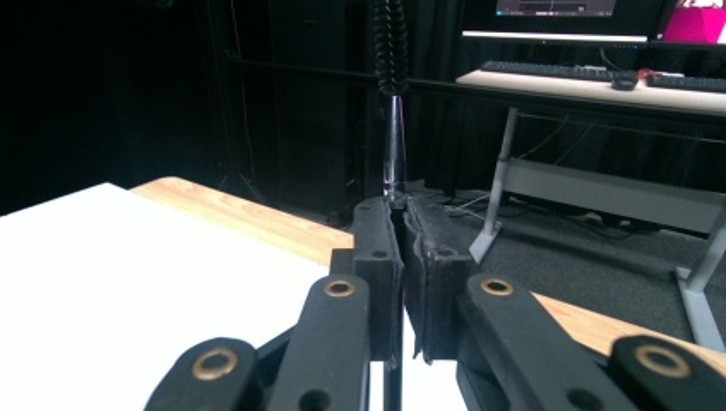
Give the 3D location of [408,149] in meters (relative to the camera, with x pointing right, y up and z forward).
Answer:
(0.252, 0.304, 2.048)

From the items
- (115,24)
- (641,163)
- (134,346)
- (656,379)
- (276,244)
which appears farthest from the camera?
(641,163)

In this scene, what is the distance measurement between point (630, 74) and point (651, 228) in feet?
3.195

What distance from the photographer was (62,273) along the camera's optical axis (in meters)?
0.373

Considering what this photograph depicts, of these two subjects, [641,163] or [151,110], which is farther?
[641,163]

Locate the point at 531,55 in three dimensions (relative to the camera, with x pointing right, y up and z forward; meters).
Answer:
(0.725, 0.641, 1.587)

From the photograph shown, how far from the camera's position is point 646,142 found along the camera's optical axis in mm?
1452

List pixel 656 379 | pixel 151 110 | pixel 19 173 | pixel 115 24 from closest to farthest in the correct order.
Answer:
1. pixel 656 379
2. pixel 19 173
3. pixel 115 24
4. pixel 151 110

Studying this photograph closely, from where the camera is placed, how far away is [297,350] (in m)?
0.054

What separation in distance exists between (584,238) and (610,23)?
93.5cm

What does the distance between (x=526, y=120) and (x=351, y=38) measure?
0.814 meters

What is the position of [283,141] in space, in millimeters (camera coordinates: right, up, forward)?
(-318, 257, 1501)

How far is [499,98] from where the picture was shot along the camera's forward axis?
921 millimetres

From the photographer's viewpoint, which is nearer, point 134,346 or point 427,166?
point 134,346

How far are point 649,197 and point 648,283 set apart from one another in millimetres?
346

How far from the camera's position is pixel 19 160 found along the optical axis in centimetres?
99.4

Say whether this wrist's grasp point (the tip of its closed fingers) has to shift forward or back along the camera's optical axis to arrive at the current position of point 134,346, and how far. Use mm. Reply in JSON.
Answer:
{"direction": "forward", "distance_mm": 184}

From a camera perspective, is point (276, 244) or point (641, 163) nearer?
point (276, 244)

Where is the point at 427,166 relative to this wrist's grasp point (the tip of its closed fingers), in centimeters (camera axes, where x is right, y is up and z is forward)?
(34.6, 21.6, 193.5)

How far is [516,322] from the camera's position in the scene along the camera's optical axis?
0.060 meters

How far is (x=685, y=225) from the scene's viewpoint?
1324 mm

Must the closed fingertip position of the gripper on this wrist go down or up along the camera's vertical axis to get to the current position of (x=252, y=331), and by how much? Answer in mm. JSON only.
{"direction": "down", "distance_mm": 100}

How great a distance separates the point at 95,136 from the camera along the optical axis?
1.134m

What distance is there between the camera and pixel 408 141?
6.673 feet

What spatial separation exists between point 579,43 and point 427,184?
40.23 inches

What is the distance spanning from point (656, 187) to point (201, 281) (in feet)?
5.109

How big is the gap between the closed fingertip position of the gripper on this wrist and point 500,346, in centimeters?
5.9
